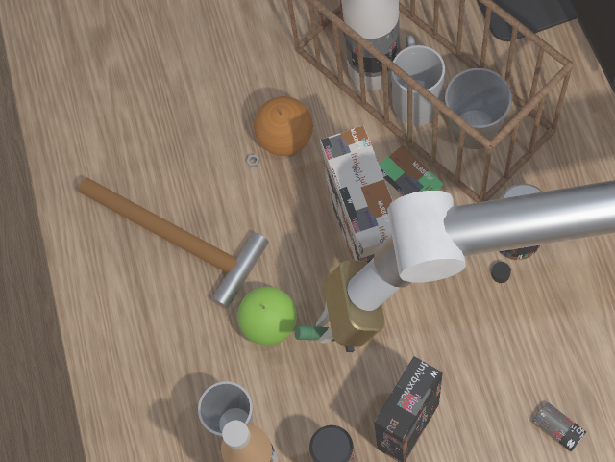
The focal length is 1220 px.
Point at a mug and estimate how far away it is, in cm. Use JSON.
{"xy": [425, 73], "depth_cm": 175.8}
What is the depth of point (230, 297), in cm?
166.9
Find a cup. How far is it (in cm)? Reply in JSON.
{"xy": [479, 103], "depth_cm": 174.2}
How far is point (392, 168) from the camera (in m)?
1.74
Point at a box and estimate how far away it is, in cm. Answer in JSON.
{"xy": [356, 192], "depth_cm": 152.4}
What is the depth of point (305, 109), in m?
1.72
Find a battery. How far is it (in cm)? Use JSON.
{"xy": [559, 426], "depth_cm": 156.2}
